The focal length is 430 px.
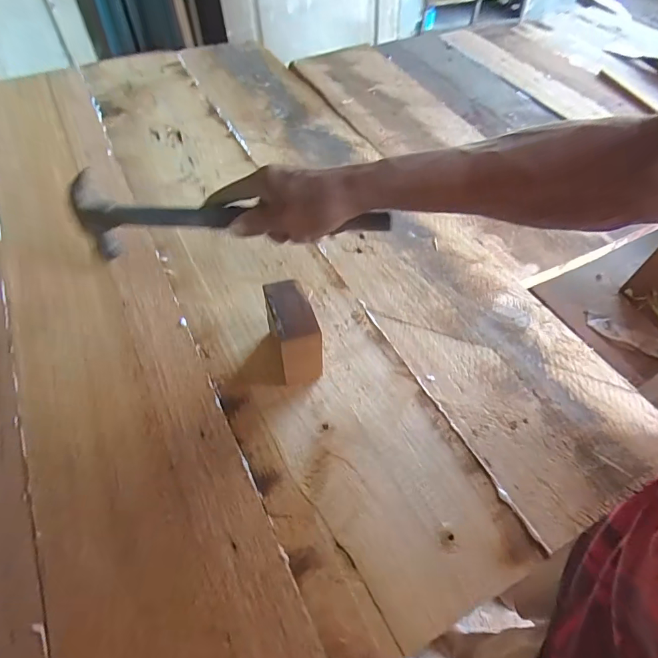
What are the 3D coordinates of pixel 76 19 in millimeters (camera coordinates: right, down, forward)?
(-1219, -1493, 2055)

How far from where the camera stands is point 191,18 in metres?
2.07

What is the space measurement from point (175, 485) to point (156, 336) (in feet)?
0.55

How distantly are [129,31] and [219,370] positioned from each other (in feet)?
8.30

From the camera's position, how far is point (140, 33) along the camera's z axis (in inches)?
87.96

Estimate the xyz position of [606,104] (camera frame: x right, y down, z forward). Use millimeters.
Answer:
(537, -434, 823)

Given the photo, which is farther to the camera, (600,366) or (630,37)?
(630,37)

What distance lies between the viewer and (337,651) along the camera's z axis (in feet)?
0.99

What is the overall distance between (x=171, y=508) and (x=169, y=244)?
328 mm

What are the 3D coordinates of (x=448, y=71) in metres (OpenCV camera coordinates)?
(0.251, -0.540, 0.894)

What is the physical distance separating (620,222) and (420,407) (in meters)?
0.24

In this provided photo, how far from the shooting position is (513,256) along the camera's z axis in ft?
1.86

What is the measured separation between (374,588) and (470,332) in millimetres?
278

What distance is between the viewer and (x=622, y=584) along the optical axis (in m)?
0.37

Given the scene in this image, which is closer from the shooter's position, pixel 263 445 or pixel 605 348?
pixel 263 445

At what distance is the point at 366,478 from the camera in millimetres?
380

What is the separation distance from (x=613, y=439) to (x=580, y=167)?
25.1cm

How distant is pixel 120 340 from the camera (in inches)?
18.30

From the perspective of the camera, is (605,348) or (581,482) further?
(605,348)

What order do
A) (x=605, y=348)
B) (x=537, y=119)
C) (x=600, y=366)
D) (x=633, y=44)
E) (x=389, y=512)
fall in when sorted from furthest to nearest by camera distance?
(x=605, y=348) → (x=633, y=44) → (x=537, y=119) → (x=600, y=366) → (x=389, y=512)

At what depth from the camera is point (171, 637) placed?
0.31m

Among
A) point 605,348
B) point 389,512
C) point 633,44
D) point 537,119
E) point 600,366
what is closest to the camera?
point 389,512

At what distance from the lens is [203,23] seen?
2181 mm
